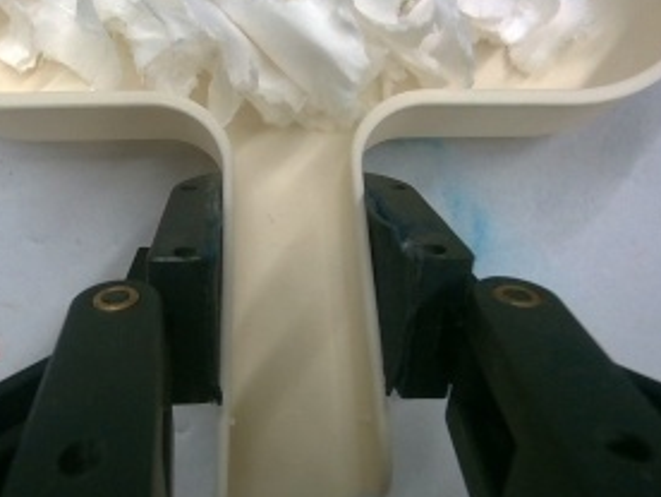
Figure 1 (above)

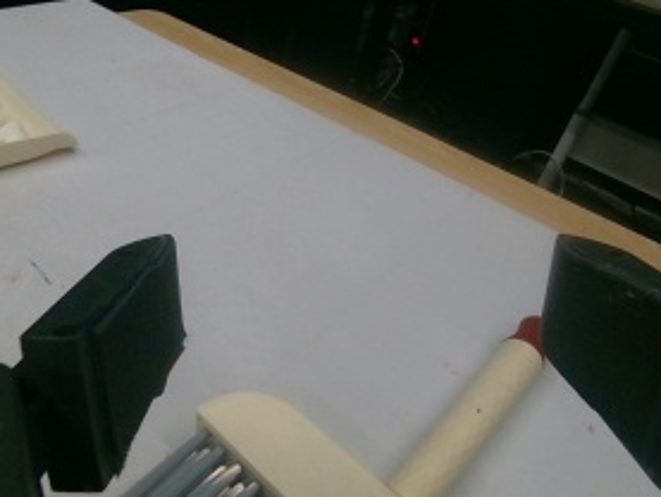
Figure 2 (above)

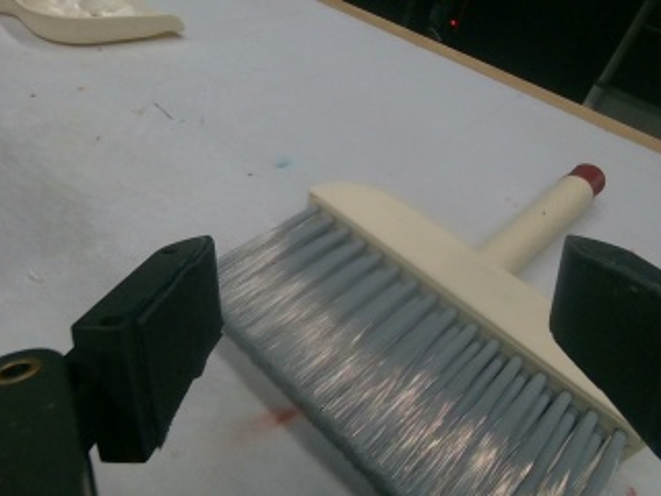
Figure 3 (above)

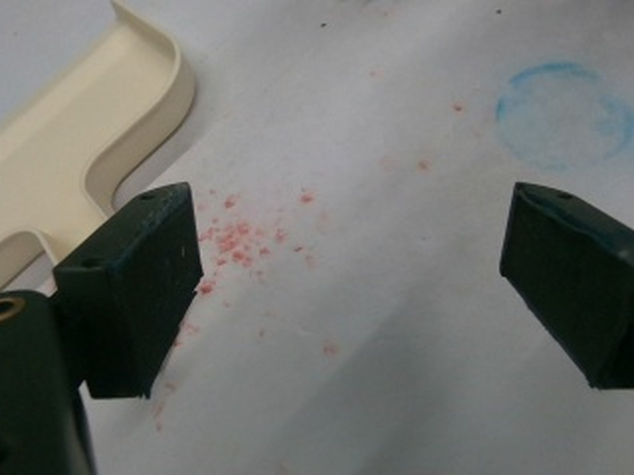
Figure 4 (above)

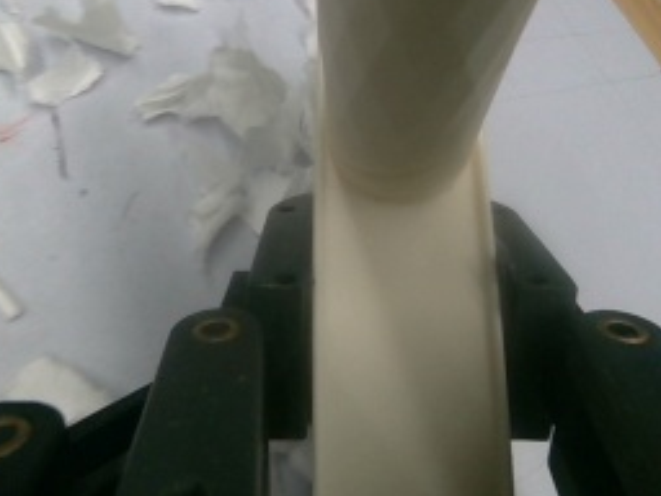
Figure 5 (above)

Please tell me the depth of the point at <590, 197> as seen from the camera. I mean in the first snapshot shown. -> 13.3 cm.
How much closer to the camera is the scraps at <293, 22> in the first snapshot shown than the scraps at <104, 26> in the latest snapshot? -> 7.7 cm.
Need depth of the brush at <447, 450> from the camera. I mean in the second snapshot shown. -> 21.5 cm.
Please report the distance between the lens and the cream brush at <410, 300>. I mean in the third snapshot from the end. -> 17.7 cm.
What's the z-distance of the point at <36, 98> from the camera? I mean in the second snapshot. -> 40.4 cm.
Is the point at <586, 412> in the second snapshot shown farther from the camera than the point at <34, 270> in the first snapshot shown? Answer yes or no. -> Yes.
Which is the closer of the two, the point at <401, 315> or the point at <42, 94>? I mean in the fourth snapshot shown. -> The point at <401, 315>.
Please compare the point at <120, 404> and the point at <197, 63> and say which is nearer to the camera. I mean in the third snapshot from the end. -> The point at <120, 404>.
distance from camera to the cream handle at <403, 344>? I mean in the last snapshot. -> 8.1 cm.
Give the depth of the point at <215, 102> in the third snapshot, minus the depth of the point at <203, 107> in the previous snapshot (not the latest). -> 9.2 cm.
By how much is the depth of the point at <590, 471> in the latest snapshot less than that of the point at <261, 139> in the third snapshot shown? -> 20.8 cm.
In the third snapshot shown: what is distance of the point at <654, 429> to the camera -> 6.9 cm.
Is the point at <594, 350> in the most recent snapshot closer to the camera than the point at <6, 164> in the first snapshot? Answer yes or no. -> Yes.
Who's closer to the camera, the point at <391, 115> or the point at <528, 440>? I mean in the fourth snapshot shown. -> The point at <528, 440>.
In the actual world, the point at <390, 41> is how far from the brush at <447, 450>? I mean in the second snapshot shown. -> 189.3 cm.
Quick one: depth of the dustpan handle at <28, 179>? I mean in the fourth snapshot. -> 21.5 cm.
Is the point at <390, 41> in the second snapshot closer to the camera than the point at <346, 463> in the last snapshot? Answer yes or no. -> No.
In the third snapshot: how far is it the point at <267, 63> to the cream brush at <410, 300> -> 25.9 cm.
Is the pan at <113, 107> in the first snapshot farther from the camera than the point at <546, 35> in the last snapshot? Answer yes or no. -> No.
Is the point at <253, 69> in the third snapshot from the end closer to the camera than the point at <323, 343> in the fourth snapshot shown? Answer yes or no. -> No.
